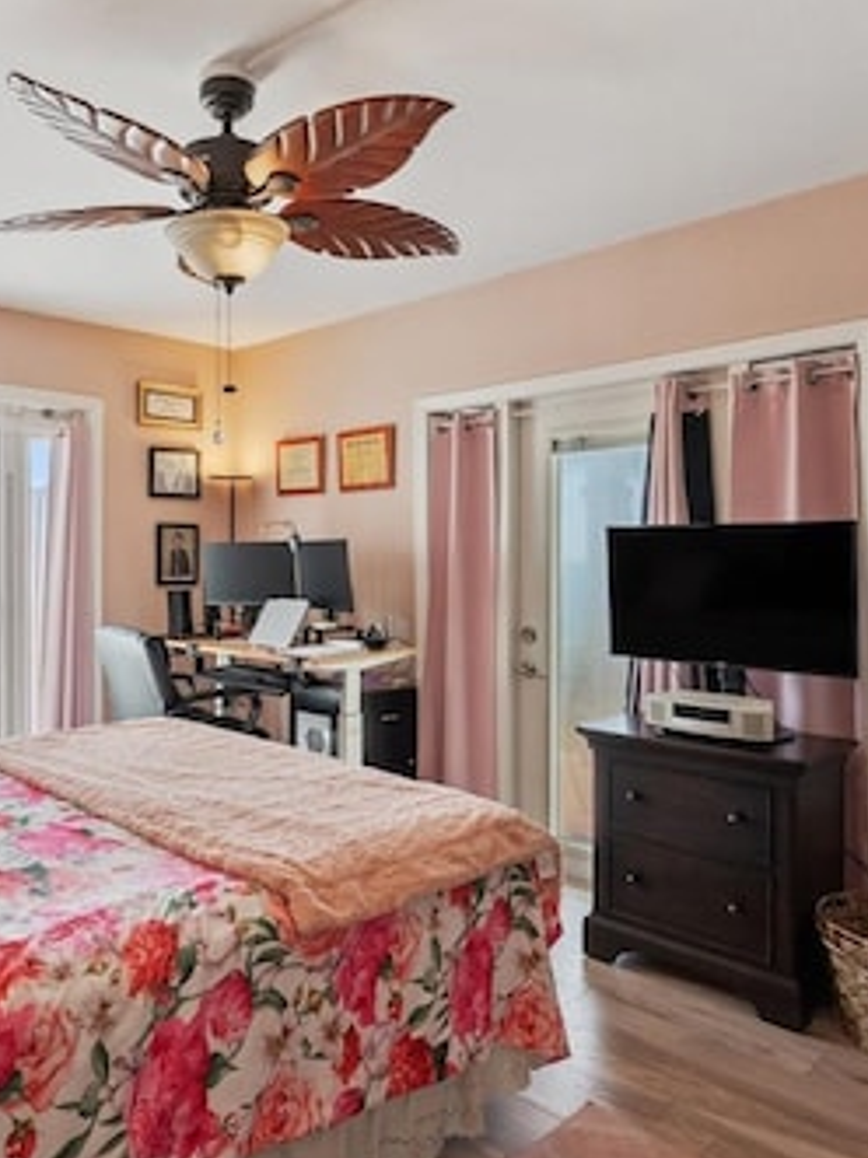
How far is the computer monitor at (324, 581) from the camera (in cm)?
441.0
